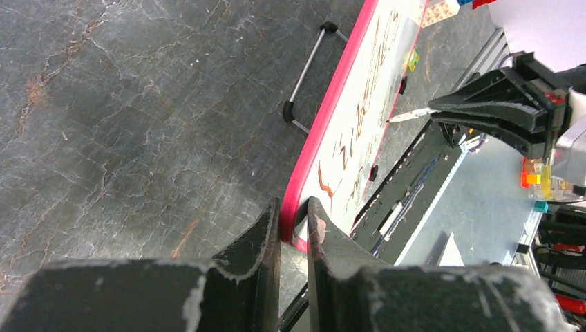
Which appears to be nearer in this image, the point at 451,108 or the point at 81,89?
the point at 81,89

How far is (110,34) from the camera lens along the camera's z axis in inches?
10.25

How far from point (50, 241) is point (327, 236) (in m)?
0.256

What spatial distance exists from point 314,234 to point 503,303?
2.73 inches

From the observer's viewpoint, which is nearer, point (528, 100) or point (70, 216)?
point (70, 216)

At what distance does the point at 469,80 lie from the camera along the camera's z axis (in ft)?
2.122

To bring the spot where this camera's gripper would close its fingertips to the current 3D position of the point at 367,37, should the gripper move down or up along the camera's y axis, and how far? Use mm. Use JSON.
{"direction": "up", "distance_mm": 83}

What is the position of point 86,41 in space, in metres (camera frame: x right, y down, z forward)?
(-0.179, -0.107, 0.250)

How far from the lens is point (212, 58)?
314mm

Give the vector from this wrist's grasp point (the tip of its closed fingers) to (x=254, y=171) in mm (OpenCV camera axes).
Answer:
(-48, -13, 195)

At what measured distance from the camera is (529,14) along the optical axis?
27.68 inches

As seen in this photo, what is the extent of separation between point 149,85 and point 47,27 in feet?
0.269

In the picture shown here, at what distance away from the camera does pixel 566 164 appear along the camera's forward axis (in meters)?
0.230

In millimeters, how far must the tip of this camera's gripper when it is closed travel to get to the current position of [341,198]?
81

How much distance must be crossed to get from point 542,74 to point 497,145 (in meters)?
0.525

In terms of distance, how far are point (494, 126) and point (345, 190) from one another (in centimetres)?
19.8

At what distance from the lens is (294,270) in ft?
1.243

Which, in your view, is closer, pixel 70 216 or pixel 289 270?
pixel 70 216

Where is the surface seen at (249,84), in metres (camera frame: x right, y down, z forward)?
(-0.055, -0.093, 0.338)

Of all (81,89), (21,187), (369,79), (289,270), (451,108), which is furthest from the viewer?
(289,270)

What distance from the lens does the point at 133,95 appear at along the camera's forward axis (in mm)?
271

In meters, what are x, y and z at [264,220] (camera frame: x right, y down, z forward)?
(-0.012, 0.020, 0.110)

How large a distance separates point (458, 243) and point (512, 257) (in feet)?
1.005

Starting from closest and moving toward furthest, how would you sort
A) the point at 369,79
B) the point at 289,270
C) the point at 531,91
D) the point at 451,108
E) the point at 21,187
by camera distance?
the point at 369,79
the point at 21,187
the point at 531,91
the point at 451,108
the point at 289,270

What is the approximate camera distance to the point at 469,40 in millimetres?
652

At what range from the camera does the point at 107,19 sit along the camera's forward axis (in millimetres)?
259

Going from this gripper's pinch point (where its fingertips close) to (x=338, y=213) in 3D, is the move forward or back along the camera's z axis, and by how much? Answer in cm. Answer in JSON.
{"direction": "forward", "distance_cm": 7.3}
